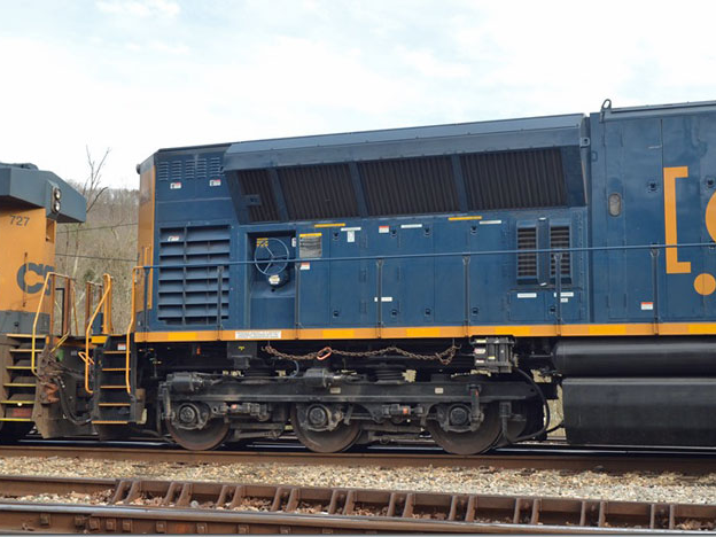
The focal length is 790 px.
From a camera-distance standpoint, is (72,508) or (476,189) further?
(476,189)

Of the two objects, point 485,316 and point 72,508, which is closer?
point 72,508

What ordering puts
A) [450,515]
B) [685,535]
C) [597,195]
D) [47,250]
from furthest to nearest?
[47,250] → [597,195] → [450,515] → [685,535]

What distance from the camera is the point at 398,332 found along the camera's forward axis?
30.8 feet

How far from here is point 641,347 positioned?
8.62 meters

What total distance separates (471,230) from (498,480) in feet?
9.91

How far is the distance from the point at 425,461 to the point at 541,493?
74.2 inches

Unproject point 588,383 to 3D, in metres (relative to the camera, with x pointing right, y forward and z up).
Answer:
(2.50, 8.61, -1.25)

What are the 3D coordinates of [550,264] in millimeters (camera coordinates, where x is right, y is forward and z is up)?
(2247, 9247, 47)

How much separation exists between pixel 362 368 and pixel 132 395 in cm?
295

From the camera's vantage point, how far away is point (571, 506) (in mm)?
6664

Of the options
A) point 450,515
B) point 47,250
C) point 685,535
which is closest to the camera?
point 685,535

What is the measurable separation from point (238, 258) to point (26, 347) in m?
3.45

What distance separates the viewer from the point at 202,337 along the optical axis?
998cm

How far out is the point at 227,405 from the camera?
9830 mm

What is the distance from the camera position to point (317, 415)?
961 centimetres

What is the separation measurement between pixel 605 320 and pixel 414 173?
288 centimetres

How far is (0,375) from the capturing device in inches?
424

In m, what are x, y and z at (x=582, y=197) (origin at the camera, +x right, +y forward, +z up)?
(2.65, 9.34, 0.83)

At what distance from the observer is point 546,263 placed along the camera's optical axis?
364 inches

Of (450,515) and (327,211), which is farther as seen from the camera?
(327,211)

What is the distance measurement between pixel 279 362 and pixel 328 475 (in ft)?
6.44

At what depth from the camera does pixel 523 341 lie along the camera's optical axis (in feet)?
30.6
